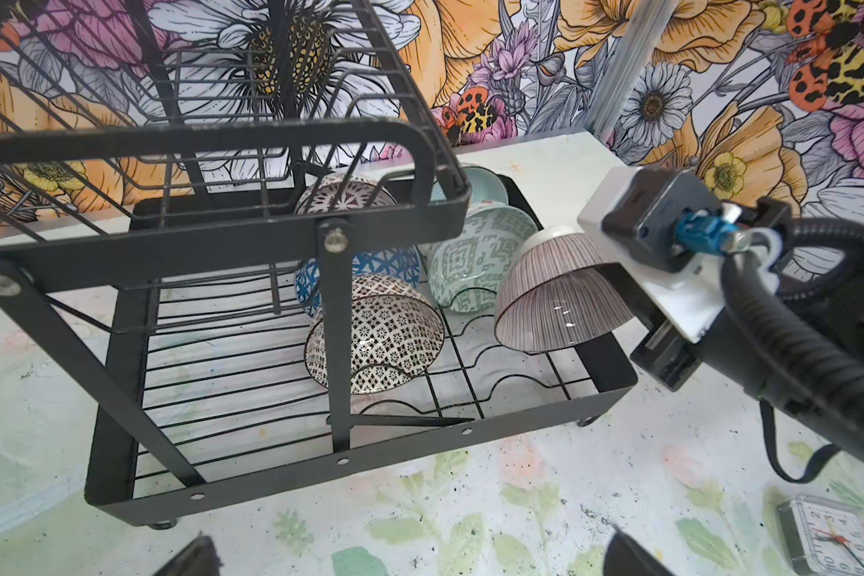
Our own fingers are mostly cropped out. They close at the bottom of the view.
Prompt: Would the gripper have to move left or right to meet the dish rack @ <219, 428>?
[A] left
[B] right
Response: A

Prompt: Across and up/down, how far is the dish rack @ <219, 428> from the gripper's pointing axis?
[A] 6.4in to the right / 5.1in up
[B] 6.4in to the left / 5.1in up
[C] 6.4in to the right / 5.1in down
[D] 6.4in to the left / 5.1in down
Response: D

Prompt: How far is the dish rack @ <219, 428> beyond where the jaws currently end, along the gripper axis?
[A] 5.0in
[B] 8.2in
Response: B

